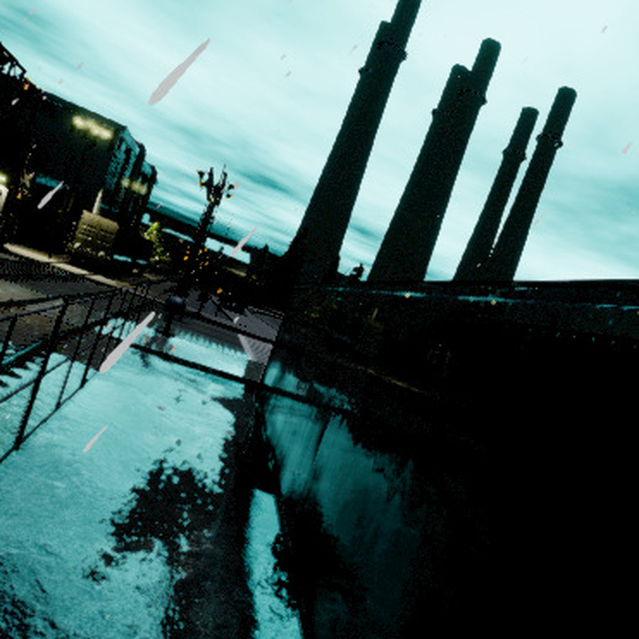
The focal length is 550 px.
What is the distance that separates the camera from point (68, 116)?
7000 cm

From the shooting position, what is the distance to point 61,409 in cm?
1030

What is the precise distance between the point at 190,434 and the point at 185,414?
5.58 ft

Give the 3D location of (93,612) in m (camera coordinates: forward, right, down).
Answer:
(5.41, -2.14, 2.85)

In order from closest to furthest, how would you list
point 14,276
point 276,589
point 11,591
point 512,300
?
point 512,300 → point 11,591 → point 276,589 → point 14,276

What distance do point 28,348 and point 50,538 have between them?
7238 millimetres

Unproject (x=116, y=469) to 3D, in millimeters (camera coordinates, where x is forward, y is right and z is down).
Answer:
(8783, -3067, 2356)

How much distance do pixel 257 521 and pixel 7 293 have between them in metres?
15.4

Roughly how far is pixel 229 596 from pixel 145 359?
1243 cm

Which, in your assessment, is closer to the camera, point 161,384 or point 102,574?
point 102,574

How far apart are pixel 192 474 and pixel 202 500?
111cm

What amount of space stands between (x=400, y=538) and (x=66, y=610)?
380 cm

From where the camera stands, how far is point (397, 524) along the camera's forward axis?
3.18 metres

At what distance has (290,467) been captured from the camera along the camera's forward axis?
6.65 m

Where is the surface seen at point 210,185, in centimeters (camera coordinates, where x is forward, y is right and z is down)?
(3783, -674, -844)

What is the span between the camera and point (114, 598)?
5.79 meters

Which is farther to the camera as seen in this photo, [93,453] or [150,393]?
[150,393]

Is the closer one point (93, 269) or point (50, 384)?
point (50, 384)

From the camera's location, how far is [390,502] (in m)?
3.39

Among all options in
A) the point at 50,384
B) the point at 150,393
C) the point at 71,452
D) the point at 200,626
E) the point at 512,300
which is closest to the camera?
the point at 512,300

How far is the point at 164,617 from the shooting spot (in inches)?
226

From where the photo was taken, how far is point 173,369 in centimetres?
1893

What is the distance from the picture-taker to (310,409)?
669 cm
